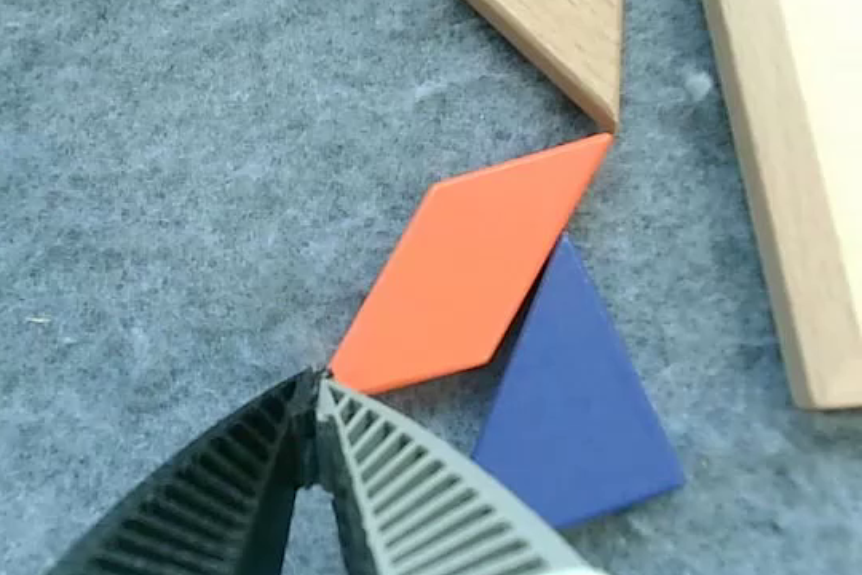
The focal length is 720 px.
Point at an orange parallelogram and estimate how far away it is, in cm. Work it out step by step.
Position in the image: (471, 267)
Edge pixels: (411, 222), (529, 289)
Apparent span = sqrt((529 - 411)^2 + (289 - 222)^2) = 136 px
Actual span ≈ 2.5 cm
Depth = focal length * actual span / apparent span = 720 * 2.5 / 136 = 13.2 cm
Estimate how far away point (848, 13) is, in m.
0.133
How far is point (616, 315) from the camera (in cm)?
13.5
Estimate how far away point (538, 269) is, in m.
0.129
